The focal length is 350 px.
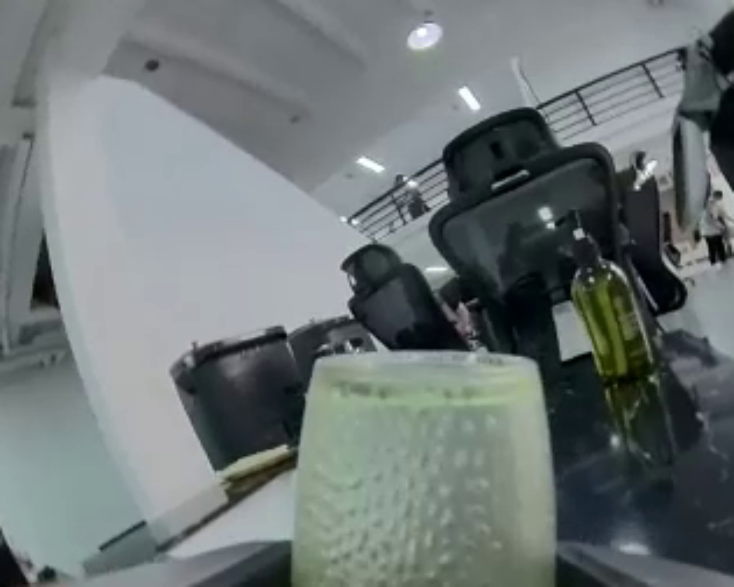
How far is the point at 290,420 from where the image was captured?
4.916 ft

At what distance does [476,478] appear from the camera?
0.199ft

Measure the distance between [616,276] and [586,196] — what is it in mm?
630

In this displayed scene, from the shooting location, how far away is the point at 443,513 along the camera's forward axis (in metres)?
0.060

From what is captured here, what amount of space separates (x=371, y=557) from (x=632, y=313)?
0.364 metres

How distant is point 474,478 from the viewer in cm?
6.1

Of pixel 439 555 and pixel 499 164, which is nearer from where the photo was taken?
pixel 439 555

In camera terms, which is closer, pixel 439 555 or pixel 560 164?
pixel 439 555

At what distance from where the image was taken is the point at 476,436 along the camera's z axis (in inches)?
2.50

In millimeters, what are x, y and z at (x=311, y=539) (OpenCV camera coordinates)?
(-15, 57, 70)

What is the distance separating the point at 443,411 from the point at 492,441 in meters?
0.012

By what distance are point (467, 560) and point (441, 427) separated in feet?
0.096

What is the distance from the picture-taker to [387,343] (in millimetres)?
1607

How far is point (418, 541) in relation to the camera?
59mm

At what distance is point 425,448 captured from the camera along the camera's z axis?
64 mm

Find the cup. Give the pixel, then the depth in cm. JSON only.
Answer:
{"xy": [425, 564], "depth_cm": 5.8}

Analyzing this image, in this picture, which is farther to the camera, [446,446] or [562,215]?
[562,215]

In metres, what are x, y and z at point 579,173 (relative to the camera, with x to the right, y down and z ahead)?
(0.513, -0.320, 0.791)
